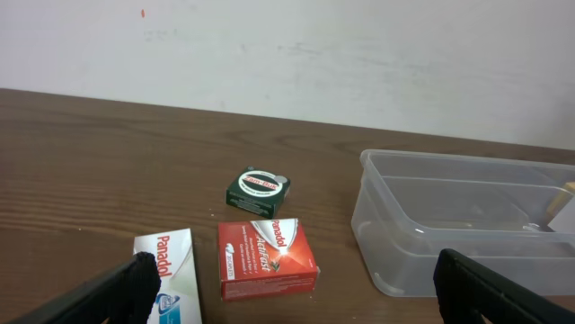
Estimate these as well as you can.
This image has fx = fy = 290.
Sweeping sideways from the photo's centre, which direction gets you to the edge without ever passing the white box located at (176, 305), right or left?
=> right
To move the white box located at (176, 305) away from the middle of the image, do I slide it right or left?
=> left
